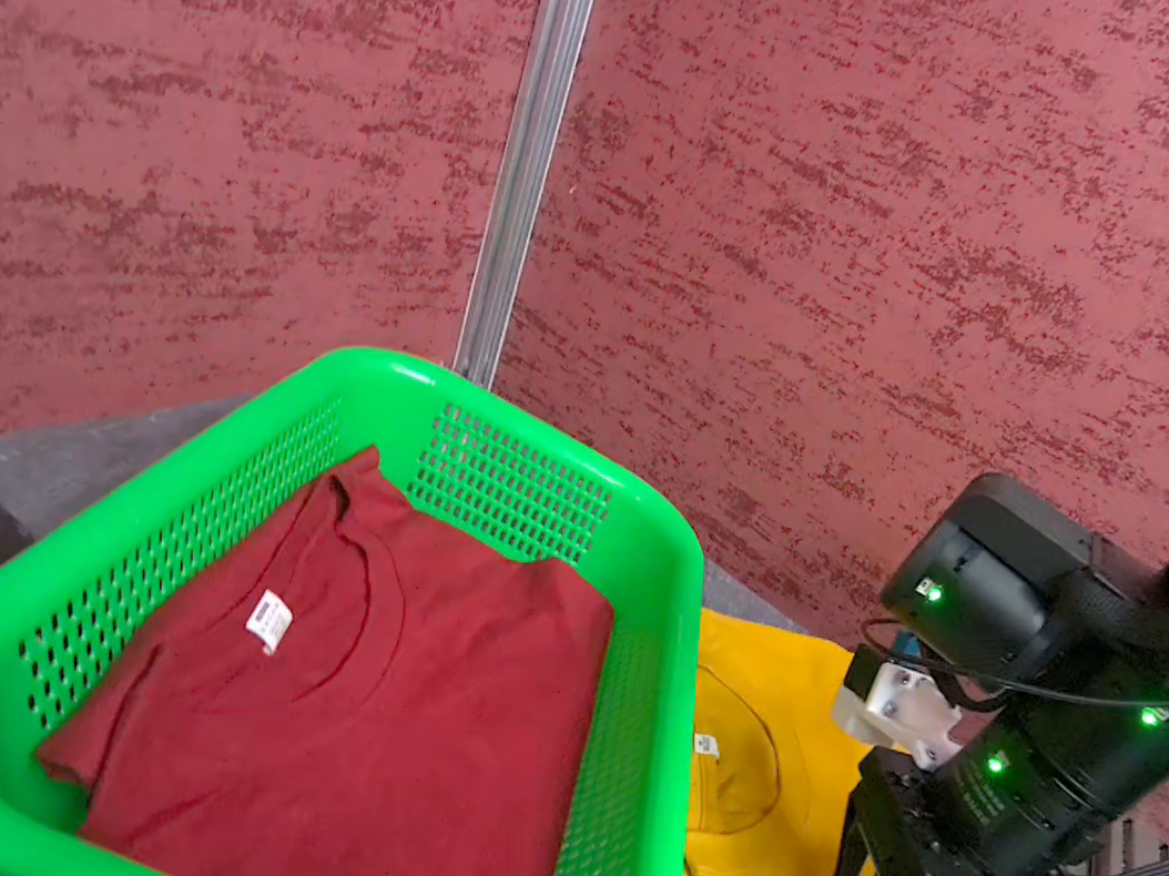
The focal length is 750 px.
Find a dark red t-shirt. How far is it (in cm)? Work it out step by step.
Pixel: (343, 778)
Endpoints: (155, 613), (571, 791)
Size in pixels = sqrt((571 - 155)^2 + (791 - 613)^2) = 452 px
True size: about 21.4 cm
Depth = focal length * true size / size in pixels = 750 * 21.4 / 452 = 35.5 cm
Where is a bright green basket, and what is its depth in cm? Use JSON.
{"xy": [10, 658], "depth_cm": 25.3}
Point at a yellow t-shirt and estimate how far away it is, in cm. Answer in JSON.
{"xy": [779, 760], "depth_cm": 49.7}
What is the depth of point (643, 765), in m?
0.358
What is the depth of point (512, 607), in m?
0.484
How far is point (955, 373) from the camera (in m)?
0.599
